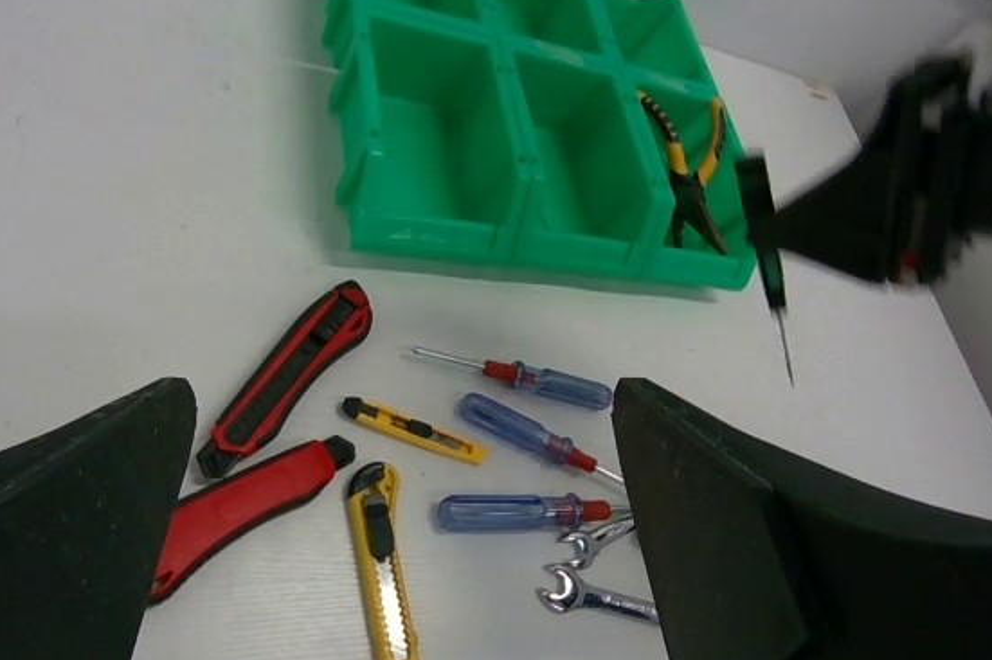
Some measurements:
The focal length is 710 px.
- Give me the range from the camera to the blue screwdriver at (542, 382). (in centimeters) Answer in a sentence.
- The z-distance from the camera to the blue screwdriver at (542, 382) is 49.6 cm.
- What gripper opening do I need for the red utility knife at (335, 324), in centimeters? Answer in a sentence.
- The width of the red utility knife at (335, 324) is 2.9 cm.
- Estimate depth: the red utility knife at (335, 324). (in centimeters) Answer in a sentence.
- The distance from the camera to the red utility knife at (335, 324) is 44.5 cm.
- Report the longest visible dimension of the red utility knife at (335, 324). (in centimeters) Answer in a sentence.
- Lengthwise, the red utility knife at (335, 324) comes in at around 15.1 cm.
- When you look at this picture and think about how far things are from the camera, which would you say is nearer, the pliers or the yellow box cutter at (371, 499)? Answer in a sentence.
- Checking the pliers against the yellow box cutter at (371, 499), the one with less depth is the yellow box cutter.
